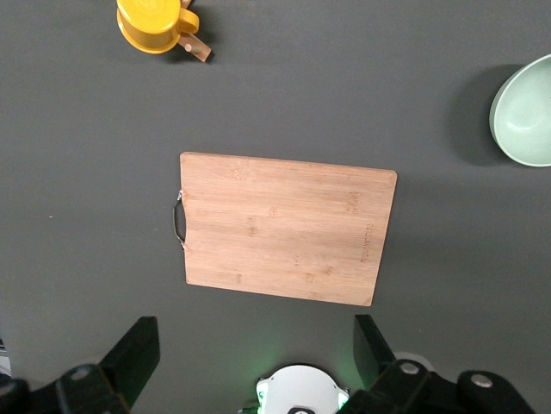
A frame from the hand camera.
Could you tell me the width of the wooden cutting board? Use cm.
About 32.5 cm
